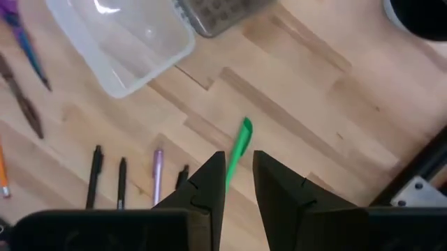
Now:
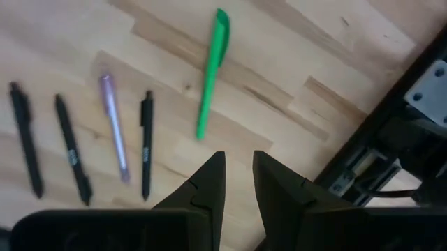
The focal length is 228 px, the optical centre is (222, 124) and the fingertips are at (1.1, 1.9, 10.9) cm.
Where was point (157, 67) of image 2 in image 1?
[196, 149]
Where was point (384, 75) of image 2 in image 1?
[373, 179]
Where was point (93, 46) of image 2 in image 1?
[157, 129]
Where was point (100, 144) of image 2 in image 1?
[142, 198]
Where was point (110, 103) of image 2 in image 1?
[157, 170]
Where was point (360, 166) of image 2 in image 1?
out of view
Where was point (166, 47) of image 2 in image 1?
[205, 136]
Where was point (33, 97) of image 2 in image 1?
[107, 157]
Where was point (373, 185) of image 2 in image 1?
out of view
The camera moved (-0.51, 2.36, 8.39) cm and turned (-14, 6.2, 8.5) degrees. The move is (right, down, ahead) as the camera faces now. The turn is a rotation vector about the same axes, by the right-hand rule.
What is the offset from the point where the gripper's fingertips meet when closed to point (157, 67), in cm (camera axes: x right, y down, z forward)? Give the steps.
Same point in image 1: (196, 149)
Lens distortion: small
Without the rotation = (196, 149) rotated by (14, -6.2, -8.5) degrees = (170, 99)
Disparity in y = 99 - 67 = 32 px
Pixels from centre = 99 - 124 = -25 px
Depth = (focal length × move down - pixels from centre × move ahead) / disparity = (228 × 2.36 - (-25) × 8.39) / 32 = (538.08 - (-209.75)) / 32 = 747.83 / 32 = 23.4 cm
Right of the camera = (x - centre x) × depth / focal length = (157 - 222) × 23.4 / 228 = -6.7 cm
Down from the camera = (y - centre y) × depth / focal length = (67 - 124) × 23.4 / 228 = -5.8 cm
Offset = (right, down, depth) - fingertips = (-6.7, -5.8, 23.4) - (1.1, 1.9, 10.9) = (-7.8, -7.7, 12.5) cm
Is that point where the fingertips would close? no
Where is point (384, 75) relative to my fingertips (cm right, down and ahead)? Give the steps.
Same point in image 1: (373, 179)
Lens distortion: small
Without the rotation = (373, 179) rotated by (14, -6.2, -8.5) degrees = (340, 102)
Disparity in x = 340 - 384 = -44 px
Pixels from centre = 340 - 222 = 118 px
Depth = (focal length × move right - pixels from centre × move ahead) / disparity = (228 × (-0.51) - 118 × 8.39) / (-44) = (-116.28 - 990.02) / (-44) = -1106.3 / (-44) = 25.1 cm
Right of the camera ≈ 18.0 cm
Down from the camera ≈ -5.5 cm
Offset = (right, down, depth) - fingertips = (18.0, -5.5, 25.1) - (1.1, 1.9, 10.9) = (16.9, -7.4, 14.2) cm
Is that point where the fingertips would close? no
